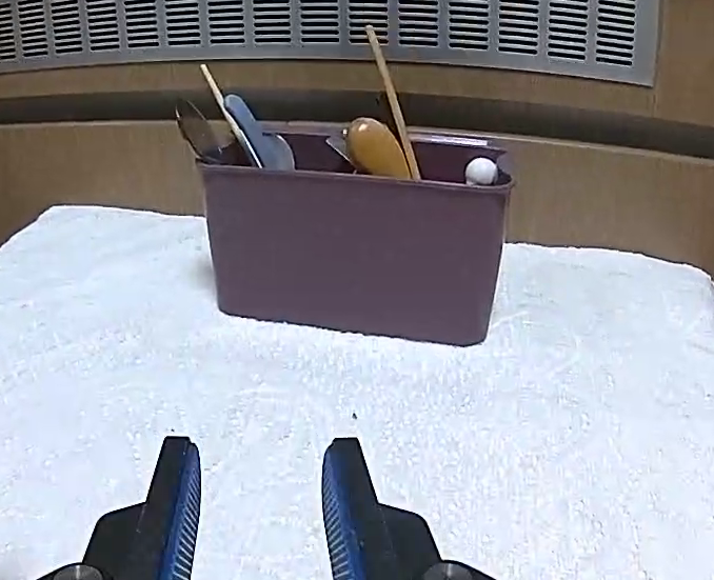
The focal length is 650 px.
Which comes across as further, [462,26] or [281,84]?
[281,84]

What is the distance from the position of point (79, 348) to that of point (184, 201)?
0.215 m

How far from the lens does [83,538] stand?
0.845 ft

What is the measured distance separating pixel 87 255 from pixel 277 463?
285mm

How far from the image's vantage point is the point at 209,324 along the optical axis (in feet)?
1.364

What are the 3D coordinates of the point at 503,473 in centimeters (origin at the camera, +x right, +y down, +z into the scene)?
(7.4, 9.0, 30.7)

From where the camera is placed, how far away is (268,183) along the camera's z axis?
0.372 meters

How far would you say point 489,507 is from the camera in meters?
0.288

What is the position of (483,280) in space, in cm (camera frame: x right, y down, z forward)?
(7.5, -0.6, 38.0)

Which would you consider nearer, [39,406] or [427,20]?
[39,406]

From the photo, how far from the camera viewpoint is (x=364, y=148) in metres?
0.385

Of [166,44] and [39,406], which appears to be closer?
[39,406]

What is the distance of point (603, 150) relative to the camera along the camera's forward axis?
1.572 feet

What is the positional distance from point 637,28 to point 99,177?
19.04 inches

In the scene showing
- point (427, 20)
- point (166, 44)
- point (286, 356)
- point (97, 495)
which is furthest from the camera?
point (166, 44)

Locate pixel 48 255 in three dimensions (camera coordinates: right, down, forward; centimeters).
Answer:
(-25.5, -2.9, 49.7)

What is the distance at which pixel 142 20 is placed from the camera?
1.592 feet

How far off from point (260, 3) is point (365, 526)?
46.0 cm

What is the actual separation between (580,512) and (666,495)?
5.0cm

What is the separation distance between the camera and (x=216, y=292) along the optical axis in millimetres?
425

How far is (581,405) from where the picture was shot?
1.146 feet

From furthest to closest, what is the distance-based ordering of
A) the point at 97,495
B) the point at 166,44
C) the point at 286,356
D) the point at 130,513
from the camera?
the point at 166,44
the point at 286,356
the point at 97,495
the point at 130,513

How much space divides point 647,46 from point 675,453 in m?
0.298
